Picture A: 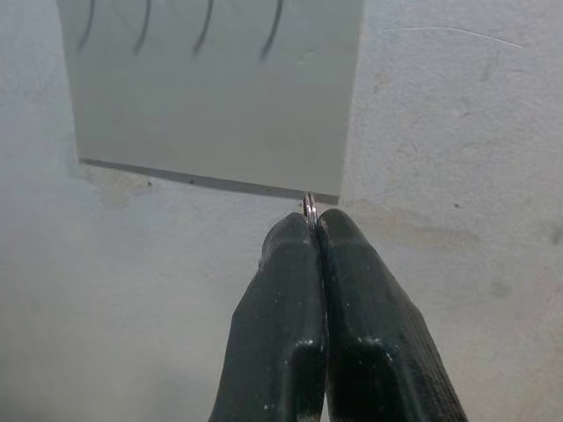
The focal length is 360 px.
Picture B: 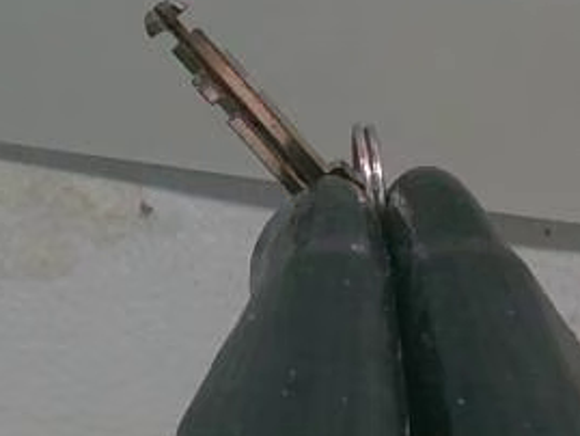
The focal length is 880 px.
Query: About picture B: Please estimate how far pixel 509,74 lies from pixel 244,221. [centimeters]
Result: 9.9 cm
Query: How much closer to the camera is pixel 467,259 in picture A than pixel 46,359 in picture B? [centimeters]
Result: 5.3 cm
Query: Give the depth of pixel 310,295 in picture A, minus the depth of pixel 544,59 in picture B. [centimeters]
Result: -17.6 cm
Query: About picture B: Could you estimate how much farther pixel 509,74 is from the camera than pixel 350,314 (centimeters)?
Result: 17.5 cm
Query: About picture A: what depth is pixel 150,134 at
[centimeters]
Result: 33.2 cm
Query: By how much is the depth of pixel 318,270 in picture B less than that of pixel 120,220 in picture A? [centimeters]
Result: 30.8 cm
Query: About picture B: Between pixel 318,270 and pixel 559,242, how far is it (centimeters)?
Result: 20.2 cm
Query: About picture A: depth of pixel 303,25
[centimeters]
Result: 26.1 cm
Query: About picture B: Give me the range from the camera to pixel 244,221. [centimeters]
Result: 29.0 cm
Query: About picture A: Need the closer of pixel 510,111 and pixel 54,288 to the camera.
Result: Pixel 510,111
